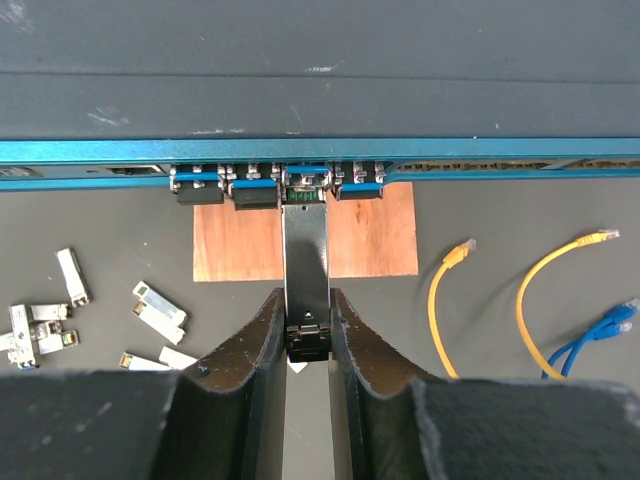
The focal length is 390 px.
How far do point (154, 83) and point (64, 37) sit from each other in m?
0.02

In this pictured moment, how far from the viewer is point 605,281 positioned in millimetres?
426

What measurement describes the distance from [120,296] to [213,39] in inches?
13.25

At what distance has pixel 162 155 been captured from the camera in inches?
3.65

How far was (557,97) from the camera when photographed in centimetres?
10.8

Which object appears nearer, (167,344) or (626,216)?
(167,344)

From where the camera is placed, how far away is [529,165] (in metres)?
0.14

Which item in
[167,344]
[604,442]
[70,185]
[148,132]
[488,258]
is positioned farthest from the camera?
[488,258]

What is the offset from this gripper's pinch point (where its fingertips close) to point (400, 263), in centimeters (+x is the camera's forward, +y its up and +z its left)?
(24.7, 0.0, -8.5)

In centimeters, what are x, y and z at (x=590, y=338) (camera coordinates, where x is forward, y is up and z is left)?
(40.8, -10.0, -28.5)

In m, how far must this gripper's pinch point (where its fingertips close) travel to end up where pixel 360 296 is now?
0.25

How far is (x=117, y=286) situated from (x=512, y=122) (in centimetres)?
37.0

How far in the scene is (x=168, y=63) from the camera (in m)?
0.09

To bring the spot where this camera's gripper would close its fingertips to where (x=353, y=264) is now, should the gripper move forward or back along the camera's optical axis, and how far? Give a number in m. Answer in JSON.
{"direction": "forward", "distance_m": 0.241}

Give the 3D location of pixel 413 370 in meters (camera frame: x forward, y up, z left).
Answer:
(0.077, -0.025, -0.018)

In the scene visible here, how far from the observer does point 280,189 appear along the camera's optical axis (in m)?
0.11

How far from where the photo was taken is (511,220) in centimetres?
42.2

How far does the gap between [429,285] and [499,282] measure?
0.08m

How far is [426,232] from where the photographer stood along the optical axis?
0.41 m

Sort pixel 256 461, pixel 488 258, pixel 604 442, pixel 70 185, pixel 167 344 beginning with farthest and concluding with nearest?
pixel 488 258 → pixel 167 344 → pixel 70 185 → pixel 256 461 → pixel 604 442

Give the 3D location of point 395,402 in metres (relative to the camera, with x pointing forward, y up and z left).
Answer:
(0.041, -0.017, -0.008)

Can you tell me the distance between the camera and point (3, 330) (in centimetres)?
35.7

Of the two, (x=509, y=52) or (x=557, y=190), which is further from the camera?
(x=557, y=190)

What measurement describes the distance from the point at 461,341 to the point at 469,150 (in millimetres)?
340

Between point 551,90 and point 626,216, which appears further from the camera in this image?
point 626,216

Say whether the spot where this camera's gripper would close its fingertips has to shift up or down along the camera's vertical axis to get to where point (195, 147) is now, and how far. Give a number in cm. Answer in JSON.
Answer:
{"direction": "up", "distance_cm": 4.3}

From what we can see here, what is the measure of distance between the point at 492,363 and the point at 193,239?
32.9 cm
